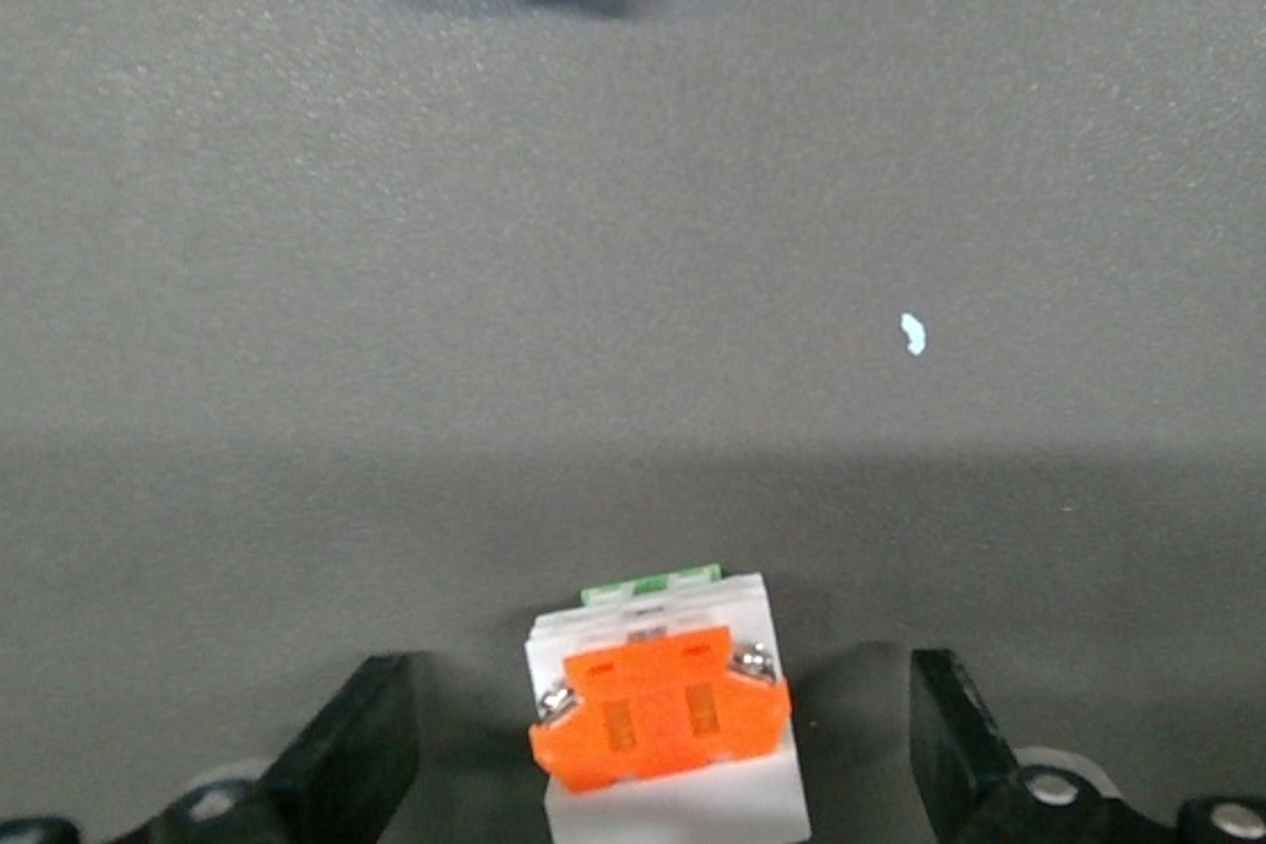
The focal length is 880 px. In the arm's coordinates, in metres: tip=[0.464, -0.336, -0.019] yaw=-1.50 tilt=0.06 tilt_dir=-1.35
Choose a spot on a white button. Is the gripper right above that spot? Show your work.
White button: pixel (663, 724)
Where the gripper would land: (666, 714)
Offset right in the picture: about 0.000 m
Offset up in the picture: about 0.017 m
Picture right, in the arm's axes = (cos(yaw), sin(yaw)) = (cos(-1.50), sin(-1.50)) = (0.071, -0.997)
Picture up, in the arm's axes = (-sin(yaw), cos(yaw)) = (0.997, 0.071)
Move = offset right * picture right + offset up * picture up = 0.000 * (0.071, -0.997) + 0.017 * (0.997, 0.071) = (0.017, 0.001) m
Target = tip + move = (0.464, -0.336) + (0.017, 0.001) = (0.481, -0.335) m
Distance to move = sqrt(0.017^2 + 0.001^2) = 0.017 m
Lined up (within 0.02 m)? 0.017 < 0.02, so yes
